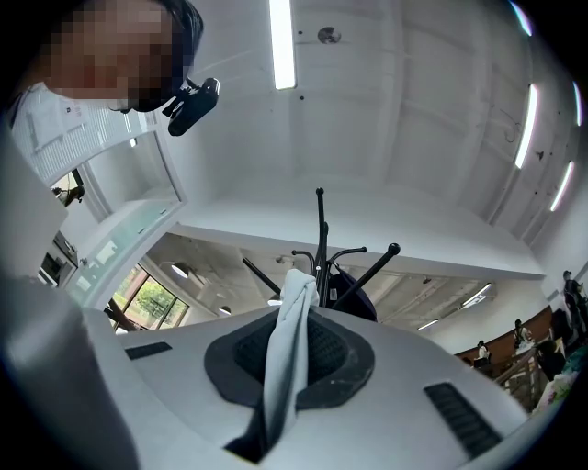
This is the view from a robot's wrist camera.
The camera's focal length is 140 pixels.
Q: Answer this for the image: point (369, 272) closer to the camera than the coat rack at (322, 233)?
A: Yes.
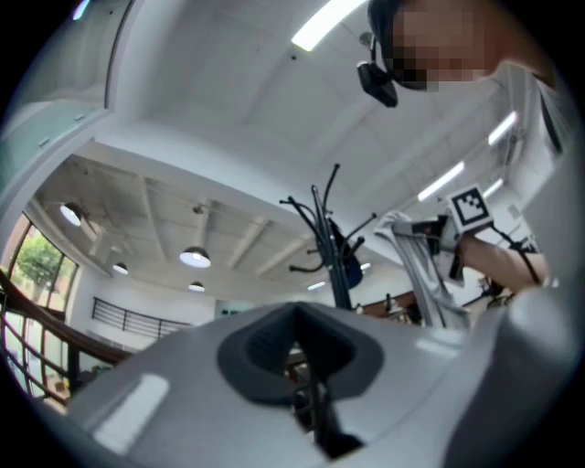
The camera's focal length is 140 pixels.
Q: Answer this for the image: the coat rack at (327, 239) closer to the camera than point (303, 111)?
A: Yes.
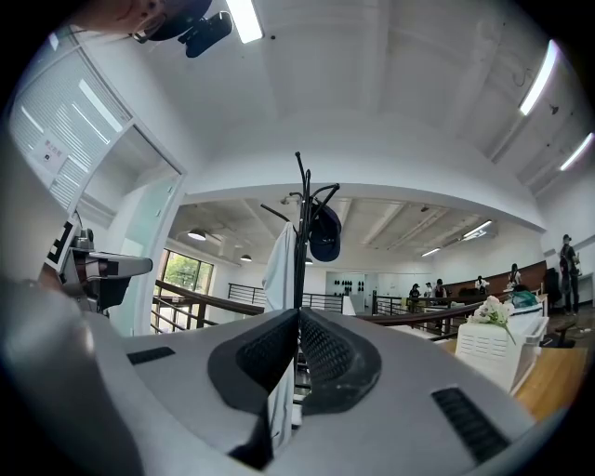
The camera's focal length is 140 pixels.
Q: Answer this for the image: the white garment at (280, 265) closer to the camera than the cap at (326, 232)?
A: Yes.
